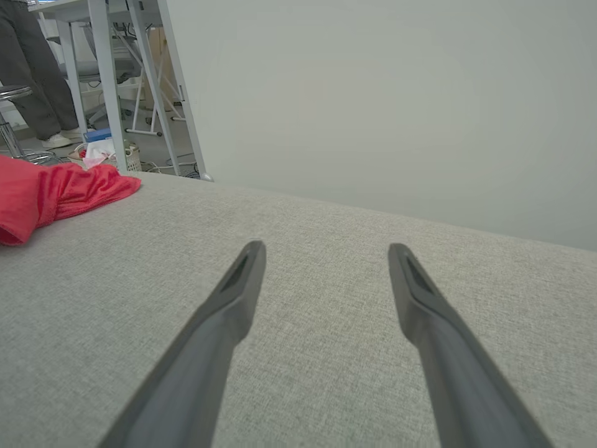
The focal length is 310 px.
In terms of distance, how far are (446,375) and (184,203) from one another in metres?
0.359

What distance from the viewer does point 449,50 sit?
1.366 ft

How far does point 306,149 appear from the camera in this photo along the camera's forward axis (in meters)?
0.619

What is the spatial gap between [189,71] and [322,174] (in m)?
0.377

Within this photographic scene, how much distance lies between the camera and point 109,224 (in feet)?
1.100

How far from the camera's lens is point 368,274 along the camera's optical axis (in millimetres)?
235

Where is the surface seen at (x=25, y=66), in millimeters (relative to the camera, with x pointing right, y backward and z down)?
(-1709, -1910, -987)

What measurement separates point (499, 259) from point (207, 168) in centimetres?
71.5

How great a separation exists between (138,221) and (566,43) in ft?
1.816

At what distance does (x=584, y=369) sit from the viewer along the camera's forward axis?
0.153 meters

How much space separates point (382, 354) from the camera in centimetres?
17.1

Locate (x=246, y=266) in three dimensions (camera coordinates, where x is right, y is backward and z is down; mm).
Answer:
(-16, -96, 13)

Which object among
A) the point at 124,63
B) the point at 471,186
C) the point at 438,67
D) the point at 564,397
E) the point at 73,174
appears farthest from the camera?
the point at 124,63

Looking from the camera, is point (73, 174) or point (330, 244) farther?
point (73, 174)

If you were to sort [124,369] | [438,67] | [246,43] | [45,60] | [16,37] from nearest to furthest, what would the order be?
[124,369]
[438,67]
[246,43]
[16,37]
[45,60]

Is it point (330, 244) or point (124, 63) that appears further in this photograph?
point (124, 63)

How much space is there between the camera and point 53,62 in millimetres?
2054

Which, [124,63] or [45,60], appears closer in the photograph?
[45,60]

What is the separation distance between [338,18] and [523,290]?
463 mm

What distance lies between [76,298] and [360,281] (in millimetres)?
214

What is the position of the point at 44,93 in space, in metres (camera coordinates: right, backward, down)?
(-1.750, -2.123, -0.903)

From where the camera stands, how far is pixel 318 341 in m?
0.183

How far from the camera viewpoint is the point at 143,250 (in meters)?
0.284
